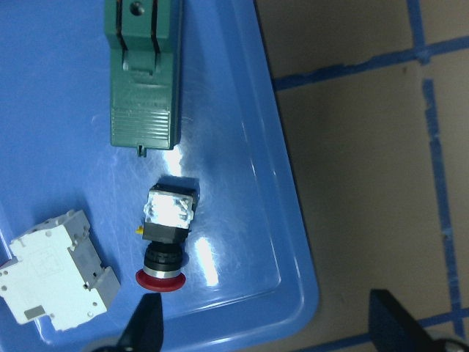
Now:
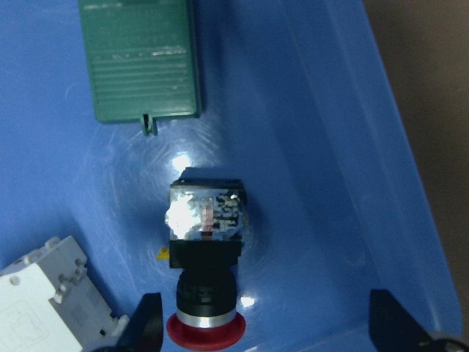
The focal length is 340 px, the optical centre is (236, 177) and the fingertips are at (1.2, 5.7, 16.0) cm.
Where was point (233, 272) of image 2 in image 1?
[181, 246]
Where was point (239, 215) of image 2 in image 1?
[188, 214]
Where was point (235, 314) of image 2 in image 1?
[179, 273]
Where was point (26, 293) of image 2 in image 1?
[54, 242]
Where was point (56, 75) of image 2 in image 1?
[88, 107]
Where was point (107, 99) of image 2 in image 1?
[118, 133]
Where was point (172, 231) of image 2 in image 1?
[147, 217]
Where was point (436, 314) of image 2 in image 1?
[303, 292]
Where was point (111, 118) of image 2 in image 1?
[119, 144]
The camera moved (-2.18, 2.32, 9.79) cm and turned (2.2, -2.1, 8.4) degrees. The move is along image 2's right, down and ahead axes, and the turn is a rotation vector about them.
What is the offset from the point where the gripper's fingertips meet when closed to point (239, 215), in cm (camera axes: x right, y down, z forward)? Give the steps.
Match in image 1: (188, 214)
Lens distortion: small
With the camera's turn undone = (188, 214) rotated by (-2.2, 2.1, -8.4) degrees = (207, 233)
Disparity in x = 207 − 239 = -32 px
Pixels from centre = 207 − 236 = -29 px
Depth = (focal length × move right − pixels from centre × move ahead) / disparity = (340 × (-2.18) − (-29) × 9.79) / (-32) = (-741.2 − (-283.91)) / (-32) = -457.29 / (-32) = 14.3 cm
Right of the camera = (x − centre x) × depth / focal length = (239 − 236) × 14.3 / 340 = 0.1 cm
Down from the camera = (y − centre y) × depth / focal length = (215 − 177) × 14.3 / 340 = 1.6 cm
Offset = (right, down, depth) − fingertips = (0.1, 1.6, 14.3) − (1.2, 5.7, 16.0) = (-1.1, -4.1, -1.7) cm
Is that point where the fingertips would close? no
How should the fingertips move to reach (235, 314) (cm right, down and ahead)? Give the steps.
Match in image 1: (179, 273)
Lens distortion: small
With the camera's turn undone = (179, 273) rotated by (-2.2, 2.1, -8.4) degrees = (207, 293)
Disparity in x = 207 − 235 = -28 px
Pixels from centre = 207 − 236 = -29 px
Depth = (focal length × move right − pixels from centre × move ahead) / disparity = (340 × (-2.18) − (-29) × 9.79) / (-28) = (-741.2 − (-283.91)) / (-28) = -457.29 / (-28) = 16.3 cm
Right of the camera = (x − centre x) × depth / focal length = (235 − 236) × 16.3 / 340 = 0.0 cm
Down from the camera = (y − centre y) × depth / focal length = (314 − 177) × 16.3 / 340 = 6.6 cm
Offset = (right, down, depth) − fingertips = (0.0, 6.6, 16.3) − (1.2, 5.7, 16.0) = (-1.2, 0.9, 0.3) cm
Is that point where the fingertips would close? yes
